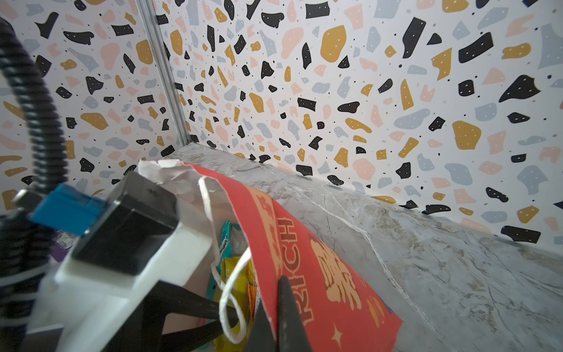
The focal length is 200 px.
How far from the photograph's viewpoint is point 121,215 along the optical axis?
7.3cm

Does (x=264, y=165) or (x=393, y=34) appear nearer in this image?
(x=393, y=34)

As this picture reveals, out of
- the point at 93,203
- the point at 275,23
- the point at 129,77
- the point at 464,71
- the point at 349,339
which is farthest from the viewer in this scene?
the point at 129,77

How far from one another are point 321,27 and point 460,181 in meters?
0.44

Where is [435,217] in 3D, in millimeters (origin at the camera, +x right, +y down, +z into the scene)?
(394, 101, 489)

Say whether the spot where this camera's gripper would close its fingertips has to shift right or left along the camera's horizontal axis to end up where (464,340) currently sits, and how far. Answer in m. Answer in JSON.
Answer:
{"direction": "right", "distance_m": 0.273}

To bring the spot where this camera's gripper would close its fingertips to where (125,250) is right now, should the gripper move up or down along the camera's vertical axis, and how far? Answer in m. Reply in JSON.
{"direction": "up", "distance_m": 0.022}

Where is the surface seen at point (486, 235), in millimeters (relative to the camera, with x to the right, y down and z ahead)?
(469, 127, 439)

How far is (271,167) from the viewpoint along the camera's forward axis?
2.169ft

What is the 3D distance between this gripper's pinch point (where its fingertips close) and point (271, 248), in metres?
0.02

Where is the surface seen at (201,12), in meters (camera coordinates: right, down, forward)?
(-0.210, -0.418, 0.544)

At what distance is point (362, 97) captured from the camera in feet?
1.50

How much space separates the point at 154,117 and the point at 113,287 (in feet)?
2.57

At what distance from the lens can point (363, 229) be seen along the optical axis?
0.44 metres

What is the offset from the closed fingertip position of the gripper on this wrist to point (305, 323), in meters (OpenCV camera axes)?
(0.015, 0.017, 0.001)

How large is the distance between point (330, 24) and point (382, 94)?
0.18 meters

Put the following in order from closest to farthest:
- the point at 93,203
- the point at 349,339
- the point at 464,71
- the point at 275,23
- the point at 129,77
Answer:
the point at 93,203, the point at 349,339, the point at 464,71, the point at 275,23, the point at 129,77

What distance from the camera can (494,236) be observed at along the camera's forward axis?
17.24 inches

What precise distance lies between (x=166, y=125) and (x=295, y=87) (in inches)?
21.13

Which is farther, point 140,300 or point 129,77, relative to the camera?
point 129,77

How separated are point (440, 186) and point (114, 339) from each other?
0.59 meters

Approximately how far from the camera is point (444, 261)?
38.0 cm

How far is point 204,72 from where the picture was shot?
2.090 feet

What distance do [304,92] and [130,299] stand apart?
516mm

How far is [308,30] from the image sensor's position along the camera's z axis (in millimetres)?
445

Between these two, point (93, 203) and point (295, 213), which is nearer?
point (93, 203)

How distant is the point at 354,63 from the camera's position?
431 mm
